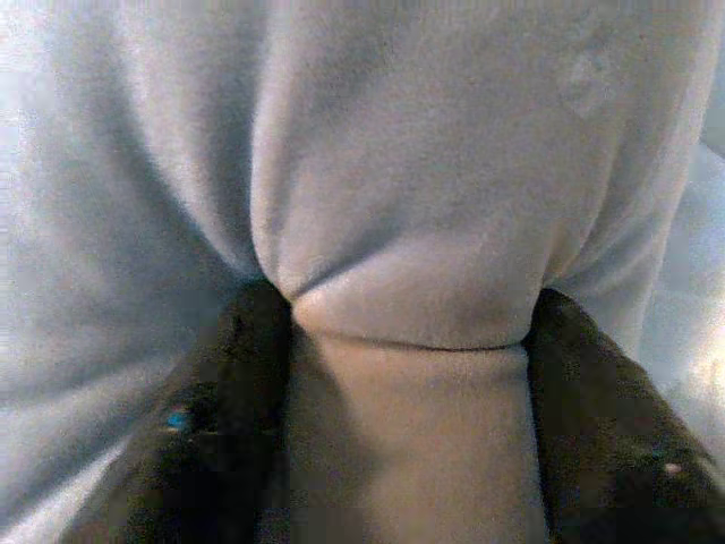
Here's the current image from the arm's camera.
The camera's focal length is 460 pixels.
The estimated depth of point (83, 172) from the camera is 7.2 cm.
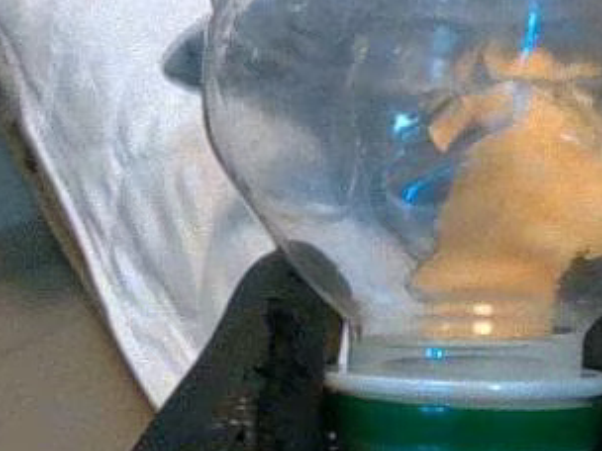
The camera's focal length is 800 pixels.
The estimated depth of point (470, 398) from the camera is 6.5 cm.
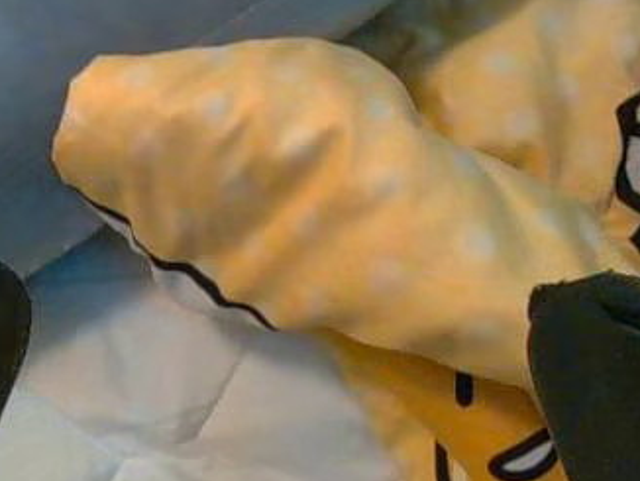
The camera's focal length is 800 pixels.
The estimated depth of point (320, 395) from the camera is 33.1 cm.
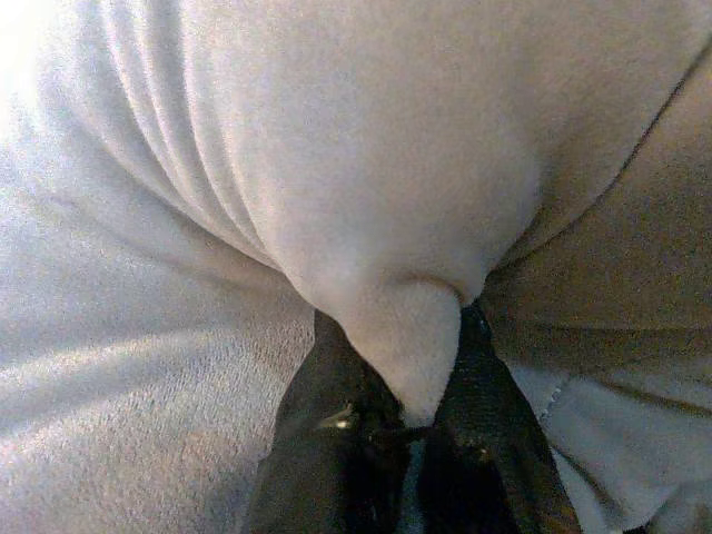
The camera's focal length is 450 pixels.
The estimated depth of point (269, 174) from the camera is 6.0 cm.
